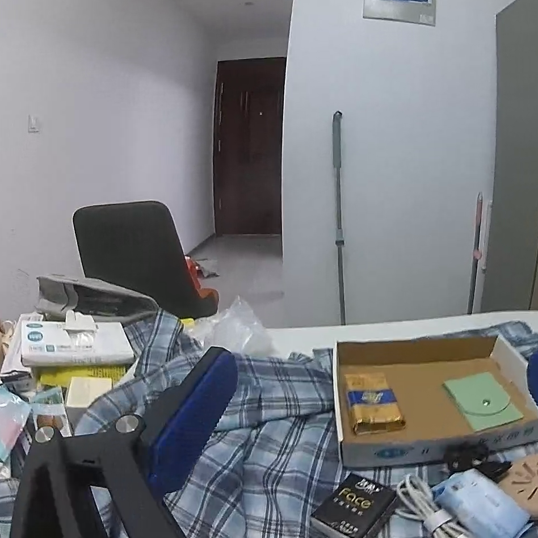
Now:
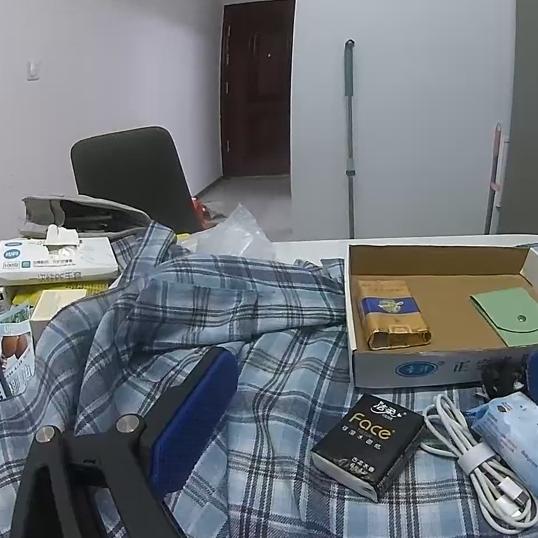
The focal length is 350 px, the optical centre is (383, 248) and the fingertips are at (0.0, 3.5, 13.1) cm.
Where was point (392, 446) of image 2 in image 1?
[371, 513]
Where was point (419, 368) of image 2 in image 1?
[393, 452]
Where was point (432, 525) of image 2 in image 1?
out of view
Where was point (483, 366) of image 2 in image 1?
[444, 449]
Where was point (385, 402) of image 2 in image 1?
[367, 479]
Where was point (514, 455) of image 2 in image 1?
[466, 519]
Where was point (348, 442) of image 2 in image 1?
[338, 510]
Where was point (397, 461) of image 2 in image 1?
[375, 524]
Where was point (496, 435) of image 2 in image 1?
[452, 506]
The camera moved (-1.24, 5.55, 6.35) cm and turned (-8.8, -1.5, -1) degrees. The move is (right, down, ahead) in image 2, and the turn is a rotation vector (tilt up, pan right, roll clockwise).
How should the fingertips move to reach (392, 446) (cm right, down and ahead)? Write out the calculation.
Same point in image 1: (371, 513)
Lens distortion: too large to triangulate
Depth ≈ 18.8 cm
Right of the camera ≈ 0.5 cm
Down from the camera ≈ 12.1 cm
From the fingertips = (right, down, depth) - fingertips = (0.5, 12.1, 18.8) - (0.0, 3.5, 13.1) = (0.5, 8.6, 5.7) cm
Between the fingers? no
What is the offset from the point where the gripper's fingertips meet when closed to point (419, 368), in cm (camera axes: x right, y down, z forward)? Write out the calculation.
Same point in image 1: (393, 452)
Lens distortion: significant, but it mostly cancels in the depth
Without the rotation = (393, 452) rotated by (8.8, 1.5, 1) degrees = (398, 386)
Disparity in x = 398 - 419 = -21 px
Pixels from centre = 398 - 383 = 15 px
Depth = (focal length · move right - pixels from centre · move ahead) / disparity = (350 · (-1.24) - 15 · 6.35) / (-21) = (-434 - 95.25) / (-21) = -529.25 / (-21) = 25.2 cm
Right of the camera ≈ 2.7 cm
Down from the camera ≈ 9.1 cm
From the fingertips = (right, down, depth) - fingertips = (2.7, 9.1, 25.2) - (0.0, 3.5, 13.1) = (2.7, 5.6, 12.1) cm
Between the fingers? no
